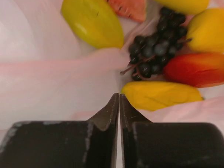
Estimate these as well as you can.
(1) What distance along the pointing axis separates the jaws from the watermelon slice seen at (124,1)? No need to be exact.
Solution: 16cm
